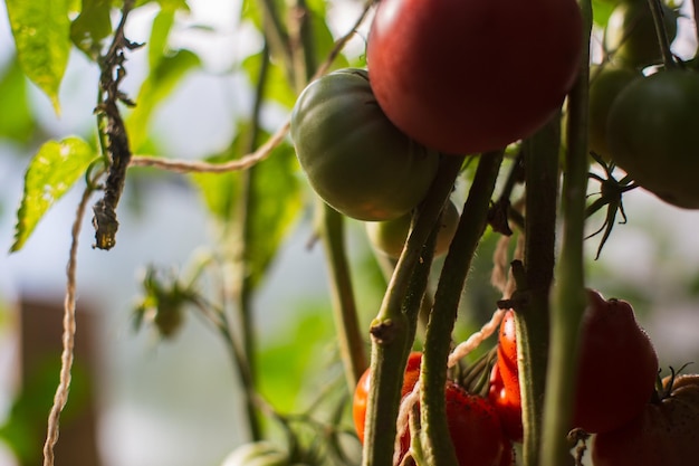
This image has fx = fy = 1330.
- Distance of the tomato stem at (342, 295) from camera < 20 inches? Answer yes or no.
- no
- Tell me how far into the scene the red tomato at (597, 369) sits, measured from the camera. Reply in plain English.
- The camera sees the red tomato at (597, 369) at a depth of 23.1 inches.
- What's the camera's distance to the green tomato at (357, 150)? Reply in plain English.
- The camera depth at the green tomato at (357, 150) is 21.5 inches.
- Estimate depth: the green stem at (242, 264). Reply in plain English.
- Relative to the camera, the green stem at (242, 264) sits at a depth of 40.4 inches.
- Does the spot at (213, 276) or the tomato calyx at (609, 199) sit farther from the camera? Reply in plain English.
- Of the spot at (213, 276) and the tomato calyx at (609, 199), the more distant from the viewpoint is the spot at (213, 276).
- If you stretched a string from the green tomato at (357, 150) straight to the green stem at (242, 264), how long would it be? Reply in plain English.
- Straight-line distance, the green tomato at (357, 150) to the green stem at (242, 264): 19.4 inches.
- From the camera, how far is the spot at (48, 153)? Reply in plain English.
- The z-distance from the camera to the spot at (48, 153) is 27.5 inches.
- Checking: how far is the tomato stem at (342, 295) from the tomato calyx at (609, 199)? Reply in plain English.
- A straight line from the tomato stem at (342, 295) to the tomato calyx at (609, 199) would be 10.1 inches long.
